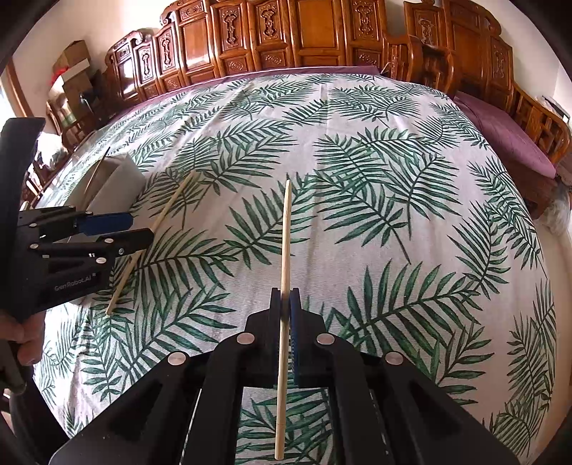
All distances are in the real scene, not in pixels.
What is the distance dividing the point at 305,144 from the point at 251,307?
198 millimetres

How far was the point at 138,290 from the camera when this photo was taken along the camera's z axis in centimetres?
17.0

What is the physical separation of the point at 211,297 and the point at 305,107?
1.042ft

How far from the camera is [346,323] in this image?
0.14 m

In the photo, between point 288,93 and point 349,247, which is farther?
point 288,93

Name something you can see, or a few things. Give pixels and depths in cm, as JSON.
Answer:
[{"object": "utensil box", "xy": [114, 179], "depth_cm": 20.4}]

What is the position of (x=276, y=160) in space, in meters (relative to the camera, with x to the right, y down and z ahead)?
(-0.010, -0.093, 0.239)

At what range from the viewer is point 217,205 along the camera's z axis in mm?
211

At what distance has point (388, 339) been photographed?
0.12 m

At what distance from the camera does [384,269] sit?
15.2 cm

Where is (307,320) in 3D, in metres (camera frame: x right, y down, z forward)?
(0.010, 0.035, 0.094)

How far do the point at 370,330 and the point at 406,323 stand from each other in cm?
2.7

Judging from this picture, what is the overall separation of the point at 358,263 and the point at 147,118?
643 mm

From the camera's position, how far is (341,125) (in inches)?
10.51

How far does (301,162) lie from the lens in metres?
0.23

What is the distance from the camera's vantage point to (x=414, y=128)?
0.831 feet

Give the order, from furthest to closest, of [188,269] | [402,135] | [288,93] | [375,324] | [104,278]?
[288,93], [402,135], [188,269], [375,324], [104,278]

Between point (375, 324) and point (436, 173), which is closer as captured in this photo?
point (375, 324)
